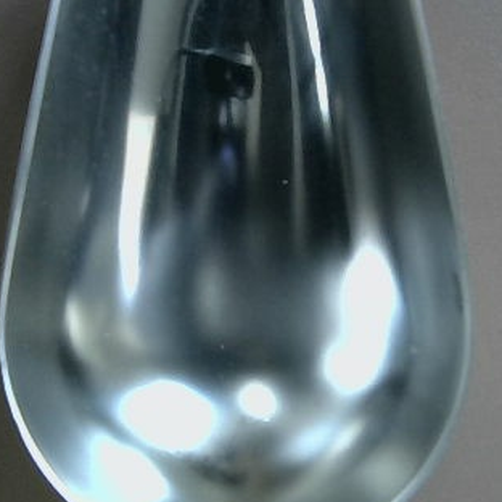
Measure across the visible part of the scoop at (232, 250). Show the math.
True size ≈ 9.7 cm
Endpoints: (7, 250), (459, 250)
Size in pixels = 459 - 7 = 452 px
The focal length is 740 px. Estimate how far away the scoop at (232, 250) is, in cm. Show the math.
Depth = focal length × true size / size in pixels = 740 × 9.7 / 452 = 15.9 cm
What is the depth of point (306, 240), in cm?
15.8
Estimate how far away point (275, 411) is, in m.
0.161
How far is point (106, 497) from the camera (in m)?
0.154
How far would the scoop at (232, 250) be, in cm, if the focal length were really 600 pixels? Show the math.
Depth = focal length × true size / size in pixels = 600 × 9.7 / 452 = 12.9 cm
